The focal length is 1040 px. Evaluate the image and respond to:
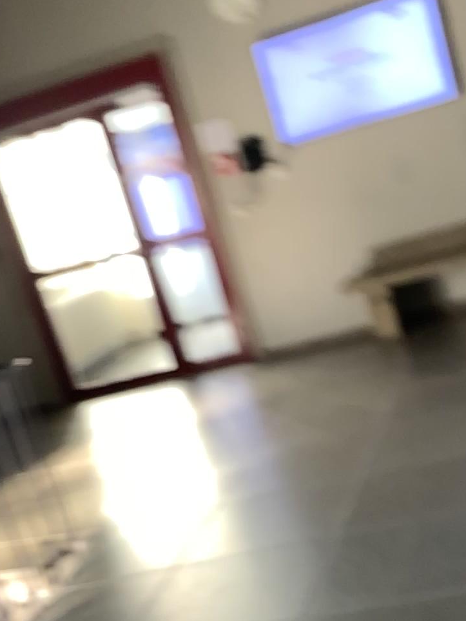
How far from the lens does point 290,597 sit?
3.49 meters

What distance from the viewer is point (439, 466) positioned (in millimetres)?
4277

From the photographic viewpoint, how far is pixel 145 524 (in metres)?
4.73

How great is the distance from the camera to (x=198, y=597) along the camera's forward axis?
3.74m
